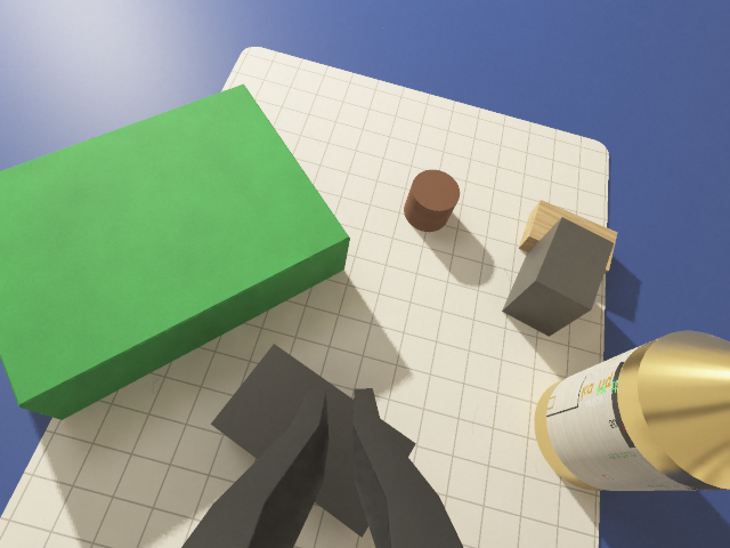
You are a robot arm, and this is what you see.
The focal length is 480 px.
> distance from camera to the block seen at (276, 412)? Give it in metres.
Looks like 0.211 metres.
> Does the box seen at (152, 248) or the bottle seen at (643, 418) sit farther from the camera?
I'd go with the box.
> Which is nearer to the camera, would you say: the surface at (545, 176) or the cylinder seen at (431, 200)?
The cylinder seen at (431, 200) is closest.
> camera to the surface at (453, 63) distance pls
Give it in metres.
Close to 0.374 metres.
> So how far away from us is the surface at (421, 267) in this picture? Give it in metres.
0.294 metres, roughly.
